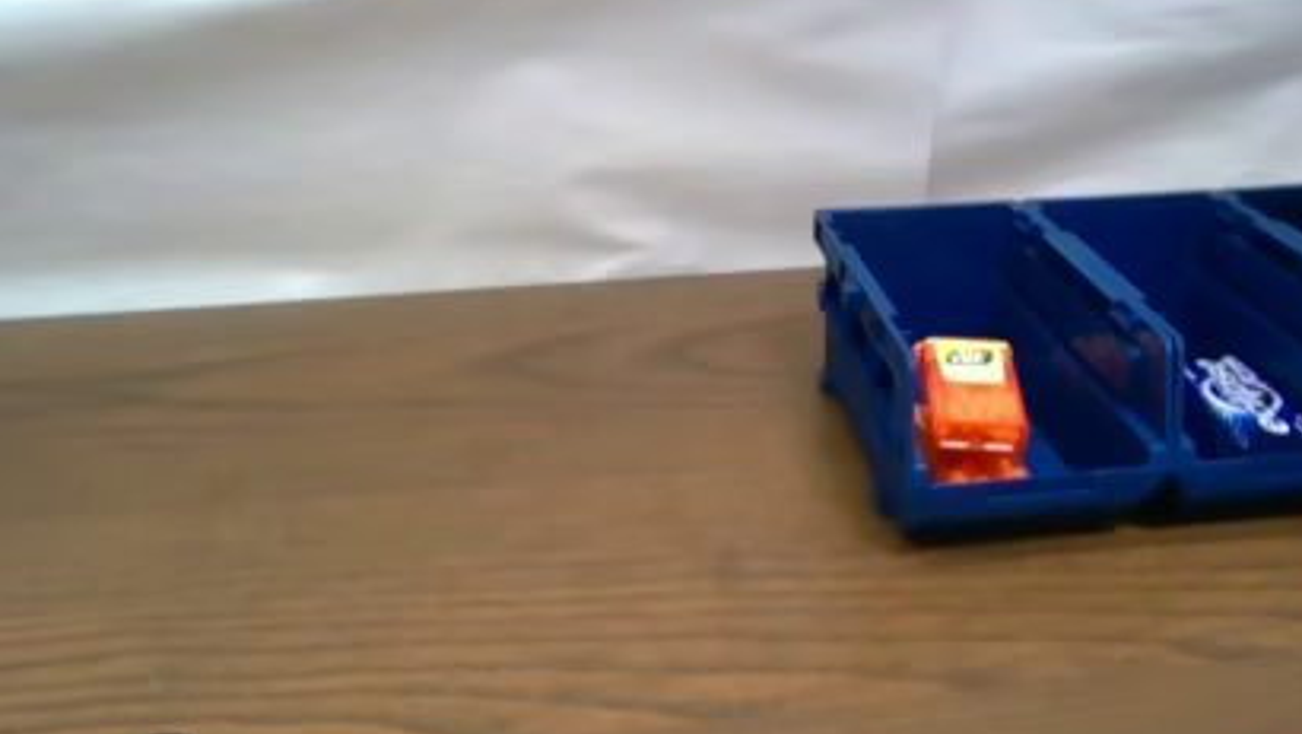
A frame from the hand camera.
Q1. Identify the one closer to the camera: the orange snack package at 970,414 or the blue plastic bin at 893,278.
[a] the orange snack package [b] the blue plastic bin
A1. [a]

